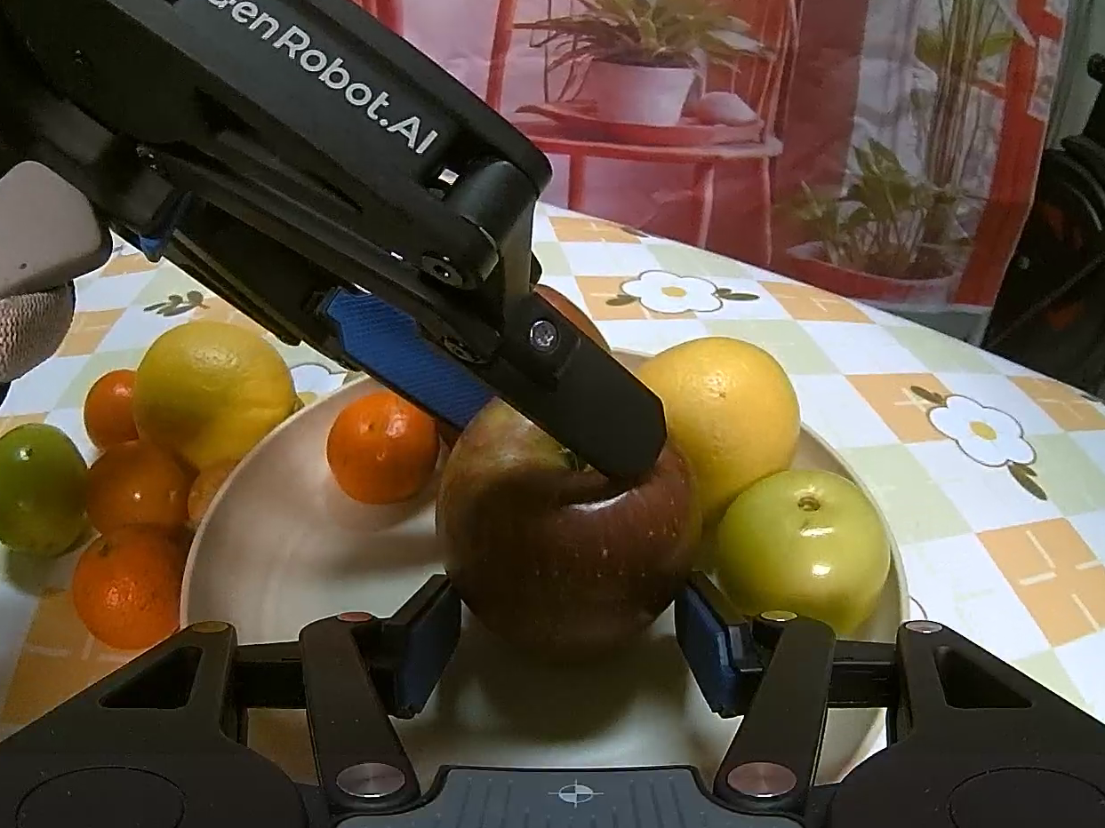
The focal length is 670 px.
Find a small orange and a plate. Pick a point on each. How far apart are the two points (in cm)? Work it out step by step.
Small orange: pixel (383, 444), depth ~ 19.4 cm
Plate: pixel (284, 553), depth ~ 18.5 cm
Difference across the image ~ 4.5 cm
Depth difference = 19.4 - 18.5 = 0.9 cm
Total distance = sqrt(difference across the image**2 + depth difference**2) = sqrt(4.5**2 + 0.9**2) = 4.6 cm
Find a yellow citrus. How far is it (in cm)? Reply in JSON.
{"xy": [210, 384], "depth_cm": 19.5}
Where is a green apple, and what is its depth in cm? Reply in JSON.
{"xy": [803, 545], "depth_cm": 14.8}
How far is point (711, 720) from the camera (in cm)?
14.9
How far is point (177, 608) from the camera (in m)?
0.155
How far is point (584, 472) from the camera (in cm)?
11.8
